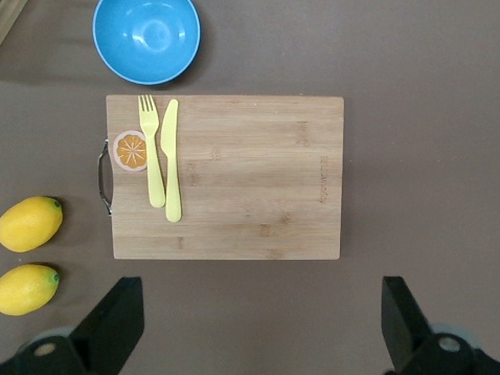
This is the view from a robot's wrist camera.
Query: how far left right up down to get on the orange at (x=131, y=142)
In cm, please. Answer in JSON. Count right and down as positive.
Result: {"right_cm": -21, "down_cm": -1}
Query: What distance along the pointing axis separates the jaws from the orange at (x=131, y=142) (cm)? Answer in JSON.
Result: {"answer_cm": 40}
